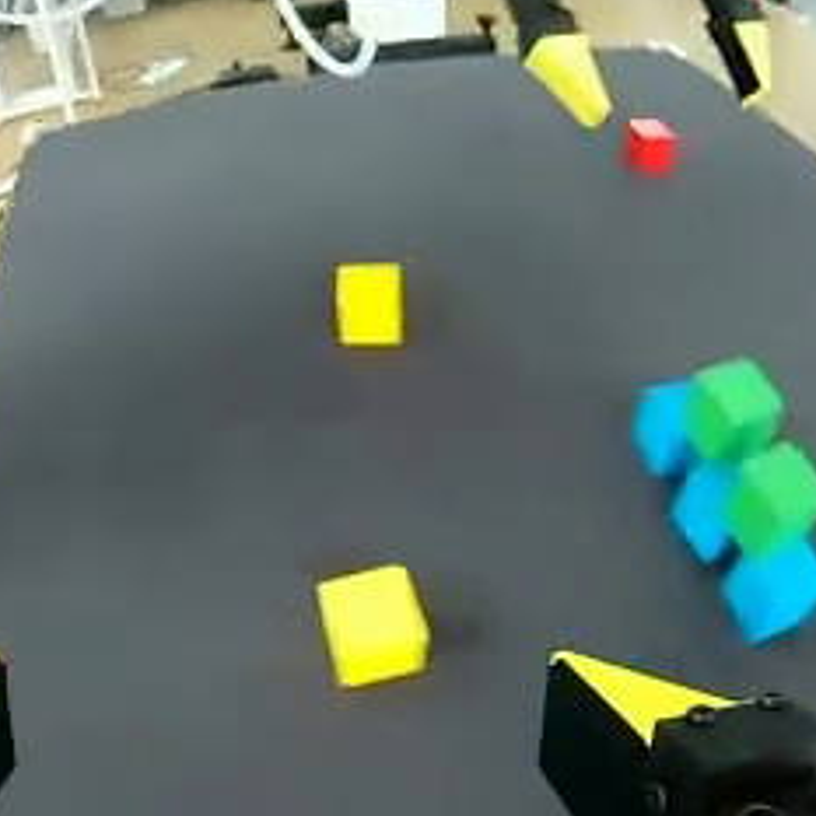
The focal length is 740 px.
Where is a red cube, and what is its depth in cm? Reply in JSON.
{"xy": [649, 148], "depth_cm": 47.8}
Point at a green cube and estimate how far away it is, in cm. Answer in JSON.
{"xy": [737, 415], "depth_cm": 25.4}
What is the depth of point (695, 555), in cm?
27.8
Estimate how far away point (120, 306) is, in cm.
43.4
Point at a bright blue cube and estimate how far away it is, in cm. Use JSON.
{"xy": [775, 590], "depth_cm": 23.2}
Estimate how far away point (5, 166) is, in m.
2.377
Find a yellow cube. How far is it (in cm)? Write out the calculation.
Pixel: (369, 614)
Edges: (326, 638), (421, 614)
Apparent span = sqrt((421 - 326)**2 + (638 - 614)**2) = 98 px
Physical span ~ 3.4 cm
Depth = focal length * physical span / apparent span = 740 * 3.4 / 98 = 25.7 cm
